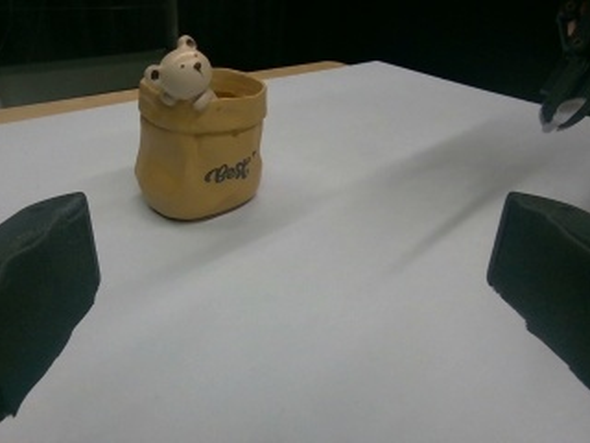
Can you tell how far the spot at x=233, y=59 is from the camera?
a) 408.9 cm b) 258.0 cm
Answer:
b
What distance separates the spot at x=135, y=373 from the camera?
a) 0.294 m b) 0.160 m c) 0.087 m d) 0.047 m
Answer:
b
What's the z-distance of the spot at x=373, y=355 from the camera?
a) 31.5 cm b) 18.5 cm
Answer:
b
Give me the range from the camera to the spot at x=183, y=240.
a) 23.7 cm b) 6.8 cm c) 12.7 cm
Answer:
a
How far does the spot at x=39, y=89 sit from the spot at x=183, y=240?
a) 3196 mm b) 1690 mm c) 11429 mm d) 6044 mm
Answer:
b
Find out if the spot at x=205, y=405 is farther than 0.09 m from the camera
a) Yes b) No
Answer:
a
